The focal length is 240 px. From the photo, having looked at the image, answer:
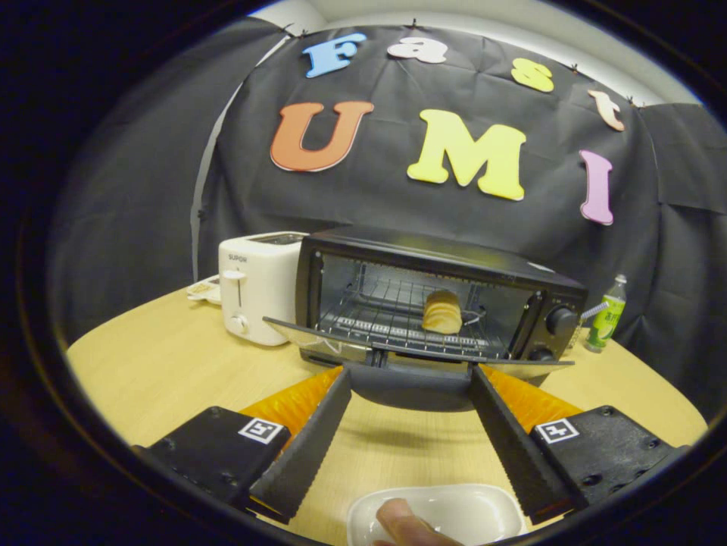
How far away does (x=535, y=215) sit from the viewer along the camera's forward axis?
1.926ft

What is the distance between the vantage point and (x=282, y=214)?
2.315 ft

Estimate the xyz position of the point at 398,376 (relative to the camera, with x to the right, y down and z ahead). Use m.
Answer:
(0.018, 0.069, 0.128)

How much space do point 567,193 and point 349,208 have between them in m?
0.709

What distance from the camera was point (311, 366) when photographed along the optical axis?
0.284 metres

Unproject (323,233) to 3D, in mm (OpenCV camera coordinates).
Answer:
(-45, -50, 267)

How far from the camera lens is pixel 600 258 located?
547 millimetres

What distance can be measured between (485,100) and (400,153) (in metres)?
0.418

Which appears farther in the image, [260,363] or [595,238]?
[595,238]

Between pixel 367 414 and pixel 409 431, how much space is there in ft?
0.152

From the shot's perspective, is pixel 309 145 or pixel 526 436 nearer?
pixel 526 436

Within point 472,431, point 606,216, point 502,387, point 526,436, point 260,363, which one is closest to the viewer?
point 526,436

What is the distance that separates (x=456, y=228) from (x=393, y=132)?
0.395 m

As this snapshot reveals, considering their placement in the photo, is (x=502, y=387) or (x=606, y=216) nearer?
(x=502, y=387)

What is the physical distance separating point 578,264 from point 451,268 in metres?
0.722

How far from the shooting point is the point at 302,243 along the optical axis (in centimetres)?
23.6

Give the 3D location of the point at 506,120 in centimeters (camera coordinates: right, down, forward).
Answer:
(43.9, -60.7, 55.5)

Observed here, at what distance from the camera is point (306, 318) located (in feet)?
0.837

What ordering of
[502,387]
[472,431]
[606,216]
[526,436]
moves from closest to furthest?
[526,436] → [502,387] → [472,431] → [606,216]

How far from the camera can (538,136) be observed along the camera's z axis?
53.9 centimetres

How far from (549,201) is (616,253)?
39.4 centimetres

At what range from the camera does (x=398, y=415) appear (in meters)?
0.208

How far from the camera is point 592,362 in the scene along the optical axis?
28.9cm
